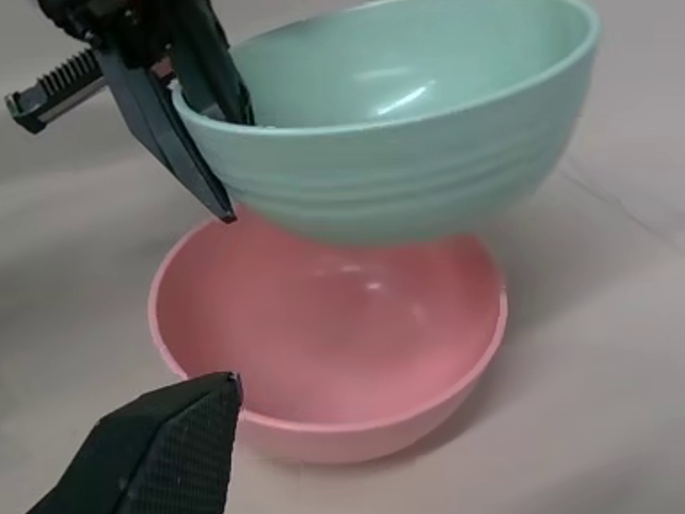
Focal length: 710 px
From where this photo was taken, how far away is the spot at pixel (556, 77)?
=> 7.6 inches
Depth ordering question: the spot at pixel (554, 144) in front of the spot at pixel (346, 374) relative to the camera?
=> yes
Can you tell how far the spot at pixel (347, 98) is from the camera?
=> 11.7 inches
Is the spot at pixel (523, 498) located more distant from the camera compared to the spot at pixel (399, 153)?
=> yes
